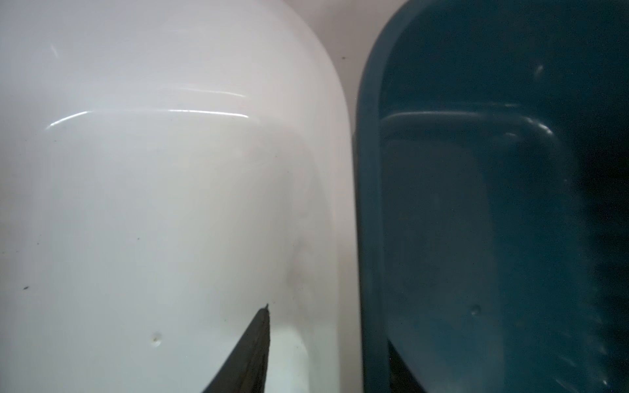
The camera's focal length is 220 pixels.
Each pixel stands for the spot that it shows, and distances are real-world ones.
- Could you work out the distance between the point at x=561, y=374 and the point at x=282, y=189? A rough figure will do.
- Approx. 18 cm
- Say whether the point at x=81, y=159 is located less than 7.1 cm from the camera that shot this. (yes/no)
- No
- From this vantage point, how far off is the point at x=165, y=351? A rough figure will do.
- Approx. 10 cm
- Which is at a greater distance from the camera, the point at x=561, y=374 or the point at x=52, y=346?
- The point at x=561, y=374
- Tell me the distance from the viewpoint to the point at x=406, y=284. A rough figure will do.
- Approx. 12 cm
